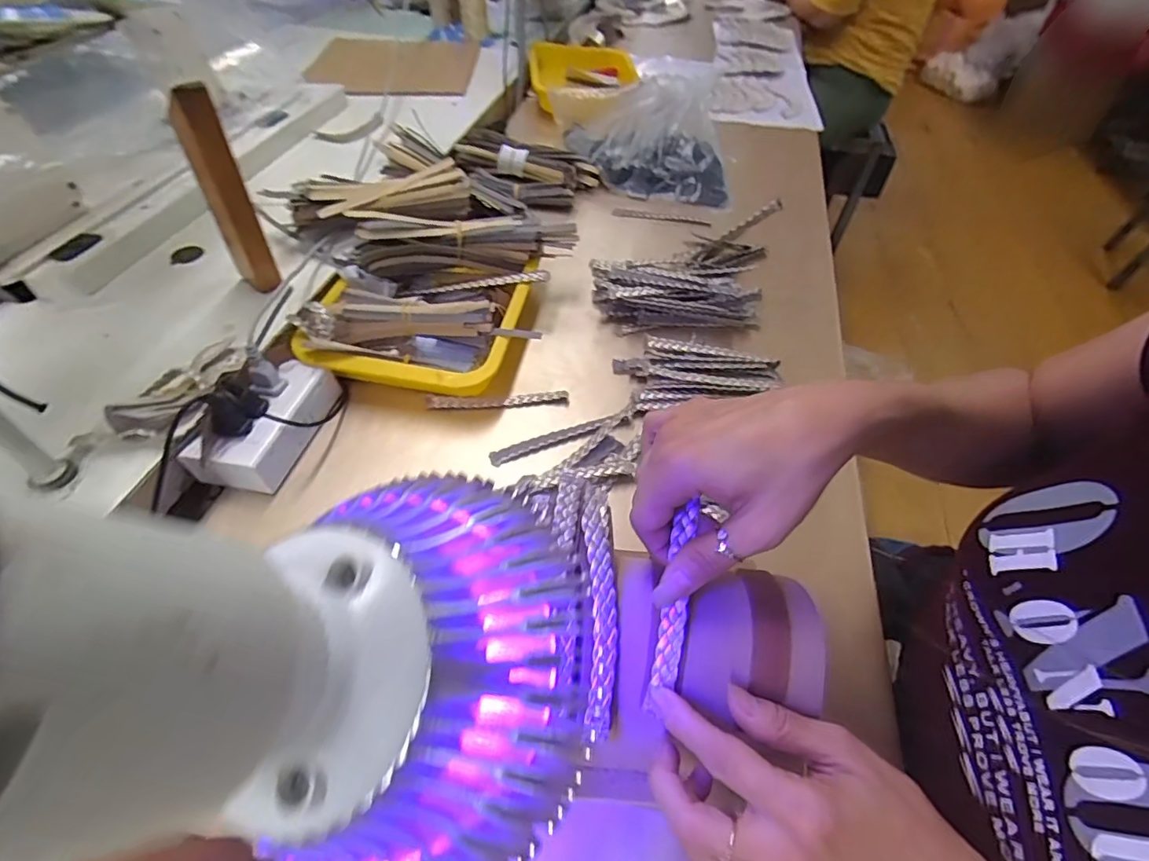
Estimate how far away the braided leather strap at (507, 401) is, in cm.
51.2
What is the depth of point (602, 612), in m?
0.274
